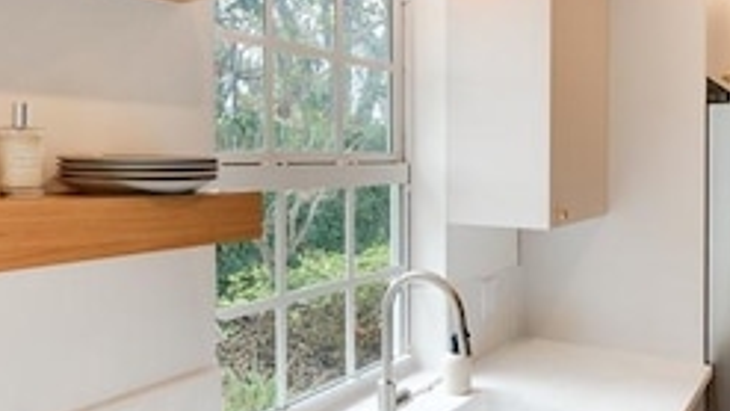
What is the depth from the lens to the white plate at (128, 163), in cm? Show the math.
Edges: (59, 164), (218, 164)
Physical size across the view ≈ 21.4 cm
Size in pixels = 218 - 59 = 159 px
Focal length ≈ 670 px
Depth = focal length × physical size / size in pixels = 670 × 21.4 / 159 = 90.2 cm
